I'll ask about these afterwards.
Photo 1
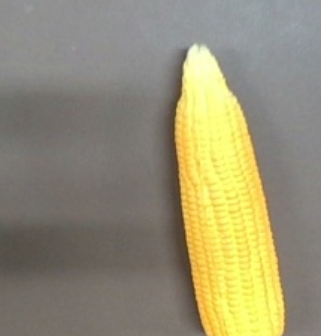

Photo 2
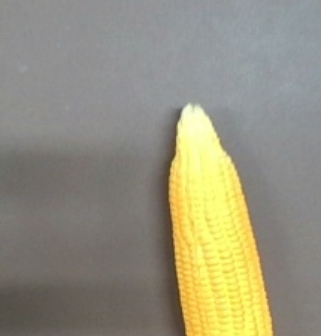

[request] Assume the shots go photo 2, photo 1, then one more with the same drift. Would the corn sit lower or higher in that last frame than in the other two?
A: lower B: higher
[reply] B: higher
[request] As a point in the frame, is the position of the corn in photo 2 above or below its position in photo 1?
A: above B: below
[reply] B: below
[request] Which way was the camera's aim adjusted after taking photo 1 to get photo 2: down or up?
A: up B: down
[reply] A: up
